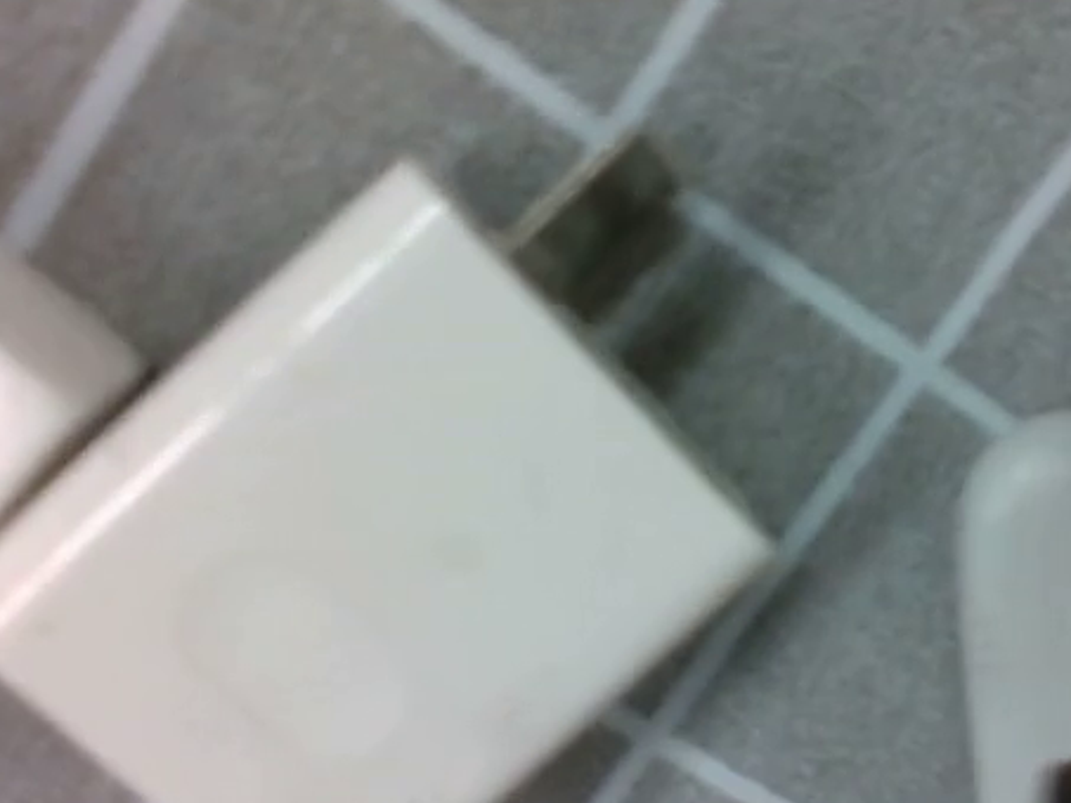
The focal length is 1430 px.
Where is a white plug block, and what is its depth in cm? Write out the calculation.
Position in the image: (358, 645)
Edge pixels: (128, 788), (590, 352)
Size in the image = sqrt((590 - 128)^2 + (788 - 352)^2) = 635 px
Real size ≈ 5.2 cm
Distance from the camera = focal length * real size / size in the image = 1430 * 5.2 / 635 = 11.7 cm
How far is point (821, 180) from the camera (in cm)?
14.4
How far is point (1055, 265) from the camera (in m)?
0.149
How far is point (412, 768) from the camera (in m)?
0.122
